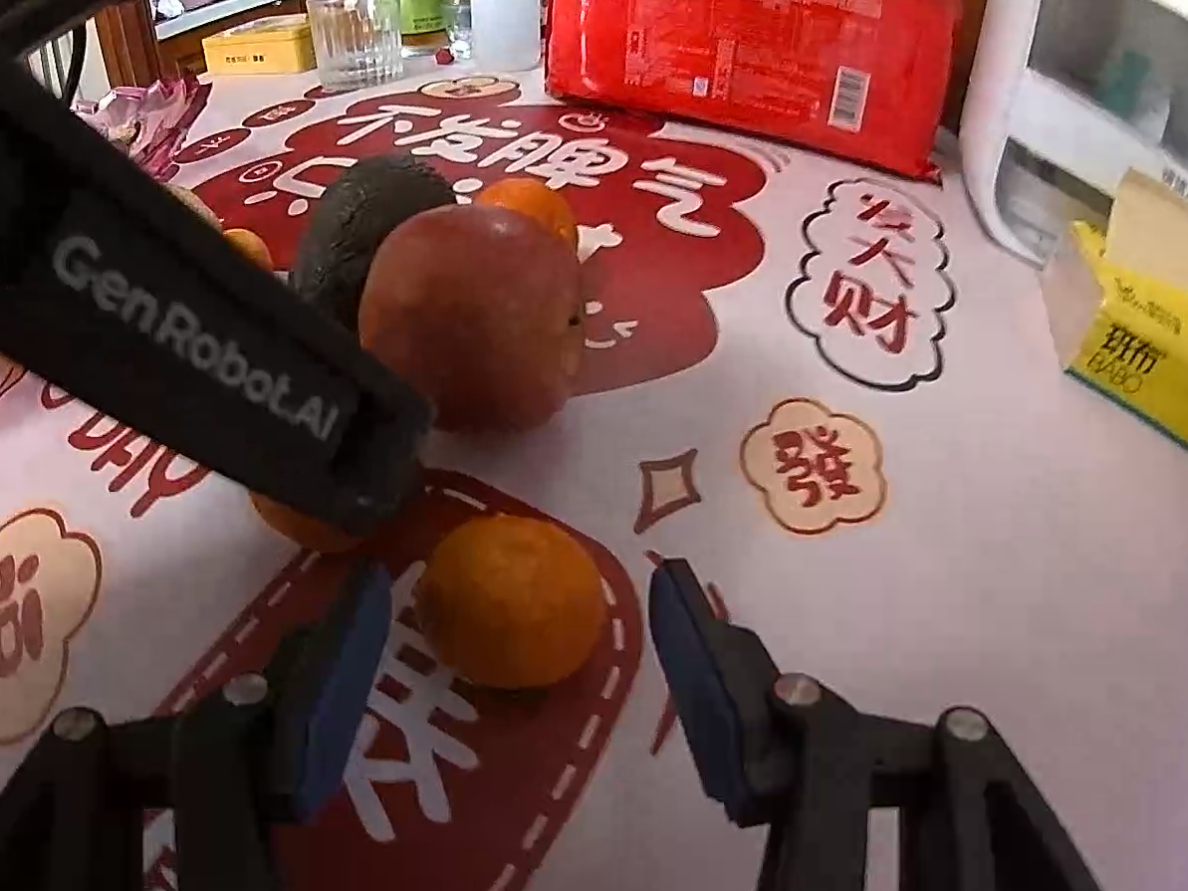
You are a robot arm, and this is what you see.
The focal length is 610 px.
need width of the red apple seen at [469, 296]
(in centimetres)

5.9 centimetres wide.

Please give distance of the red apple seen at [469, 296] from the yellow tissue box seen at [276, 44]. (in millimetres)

The distance is about 566 millimetres.

